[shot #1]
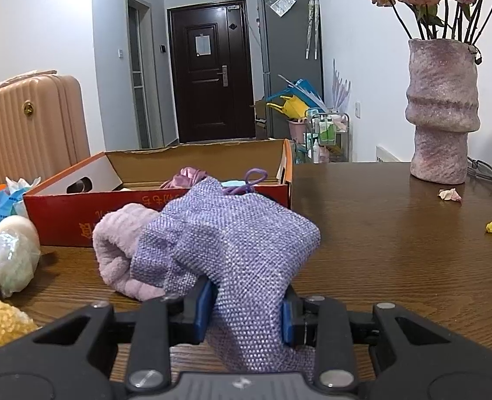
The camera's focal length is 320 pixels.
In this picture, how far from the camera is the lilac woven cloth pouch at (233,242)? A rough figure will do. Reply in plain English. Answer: The lilac woven cloth pouch at (233,242) lies at roughly 13 centimetres from the camera.
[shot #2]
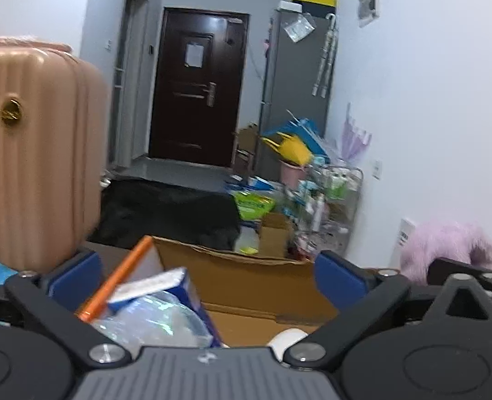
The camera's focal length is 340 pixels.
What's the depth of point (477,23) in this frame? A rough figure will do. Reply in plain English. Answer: The z-distance from the camera to point (477,23) is 82 centimetres.
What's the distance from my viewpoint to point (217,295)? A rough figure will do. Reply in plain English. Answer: Measured from the camera, point (217,295) is 33 centimetres away.
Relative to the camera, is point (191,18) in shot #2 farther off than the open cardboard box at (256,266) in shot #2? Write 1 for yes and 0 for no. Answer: 1
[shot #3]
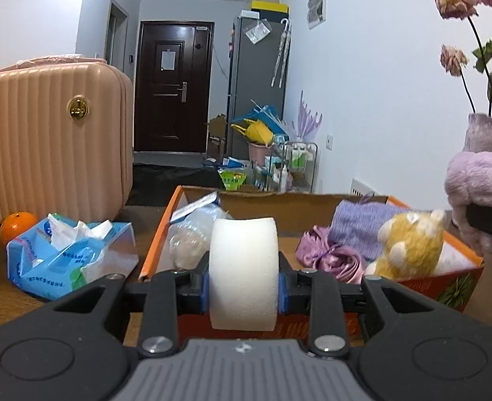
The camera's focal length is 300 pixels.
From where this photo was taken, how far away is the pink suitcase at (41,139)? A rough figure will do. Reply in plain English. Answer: The pink suitcase at (41,139) has a depth from the camera of 31 centimetres.
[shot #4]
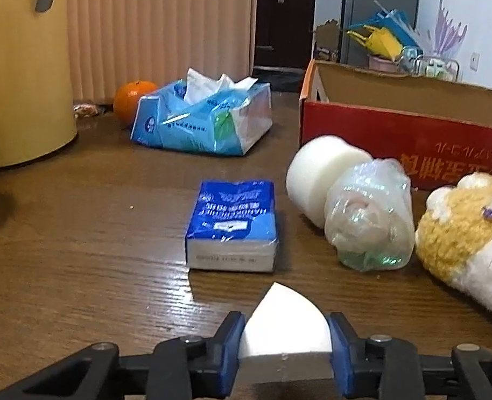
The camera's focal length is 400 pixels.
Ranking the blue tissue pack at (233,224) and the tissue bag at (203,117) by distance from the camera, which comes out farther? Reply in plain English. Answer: Looking at the blue tissue pack at (233,224) and the tissue bag at (203,117), the one further back is the tissue bag.
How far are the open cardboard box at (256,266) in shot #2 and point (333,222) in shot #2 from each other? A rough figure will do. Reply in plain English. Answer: Between the open cardboard box at (256,266) in shot #2 and point (333,222) in shot #2, the distance is 172 centimetres.
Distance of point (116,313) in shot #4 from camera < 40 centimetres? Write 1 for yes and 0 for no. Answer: 1
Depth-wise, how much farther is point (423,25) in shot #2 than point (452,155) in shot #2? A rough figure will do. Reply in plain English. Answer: Measured from the camera, point (423,25) in shot #2 sits behind point (452,155) in shot #2 by 16 centimetres.
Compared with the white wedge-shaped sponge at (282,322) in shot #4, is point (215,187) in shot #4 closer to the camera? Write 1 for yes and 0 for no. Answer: 0
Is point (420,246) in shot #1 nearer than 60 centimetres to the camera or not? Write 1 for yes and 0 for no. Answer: 1
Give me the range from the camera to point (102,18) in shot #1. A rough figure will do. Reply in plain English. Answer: The distance from the camera to point (102,18) in shot #1 is 247 centimetres.
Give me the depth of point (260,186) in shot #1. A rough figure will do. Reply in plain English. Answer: Point (260,186) in shot #1 appears at a camera distance of 30 centimetres.
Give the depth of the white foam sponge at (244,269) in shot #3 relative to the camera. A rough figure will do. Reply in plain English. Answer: The z-distance from the camera to the white foam sponge at (244,269) in shot #3 is 12 centimetres.
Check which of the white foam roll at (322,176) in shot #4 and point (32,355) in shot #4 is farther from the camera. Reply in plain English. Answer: Of the white foam roll at (322,176) in shot #4 and point (32,355) in shot #4, the more remote from the camera is the white foam roll at (322,176) in shot #4.
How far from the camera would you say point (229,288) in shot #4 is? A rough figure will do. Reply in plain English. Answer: Looking through the camera, point (229,288) in shot #4 is about 23 centimetres away.
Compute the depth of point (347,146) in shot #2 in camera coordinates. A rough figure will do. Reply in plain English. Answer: The estimated depth of point (347,146) in shot #2 from the camera is 219 centimetres.
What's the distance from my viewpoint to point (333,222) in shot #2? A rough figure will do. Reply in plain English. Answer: Point (333,222) in shot #2 is at a depth of 197 centimetres.
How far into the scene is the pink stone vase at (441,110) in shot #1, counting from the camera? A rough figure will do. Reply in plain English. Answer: From where the picture was taken, the pink stone vase at (441,110) in shot #1 is about 43 centimetres away.
